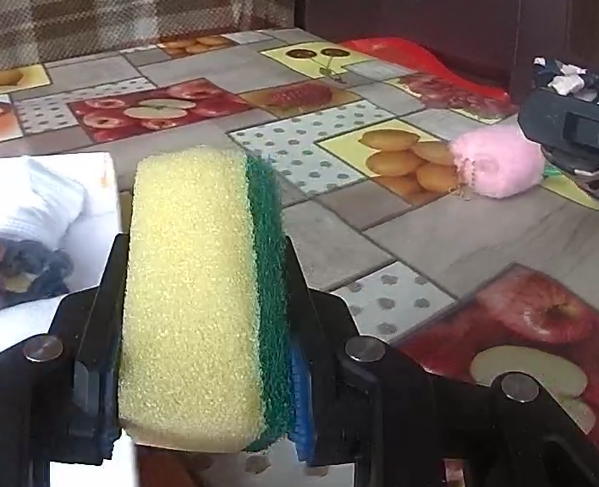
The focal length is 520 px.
**Question:** Pick the nearer of the surface at (63, 177) and the surface at (518, 177).
[A] the surface at (518, 177) [B] the surface at (63, 177)
**Answer:** B

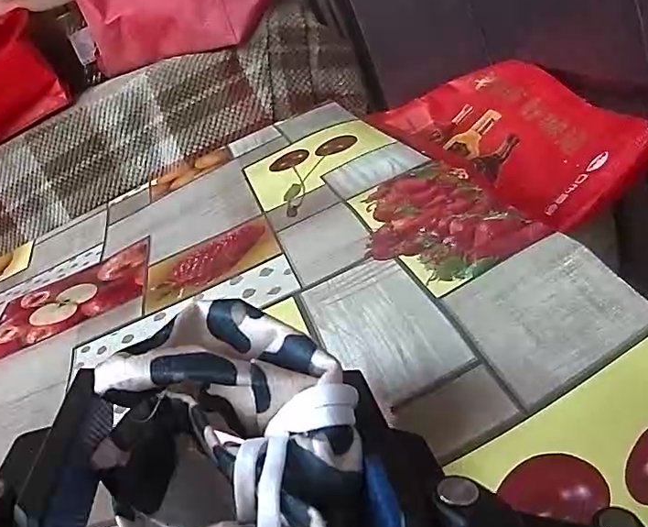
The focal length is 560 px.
**Question:** Pick the nearer of the surface at (30, 158) and the surface at (559, 225).
[A] the surface at (559, 225) [B] the surface at (30, 158)
**Answer:** A

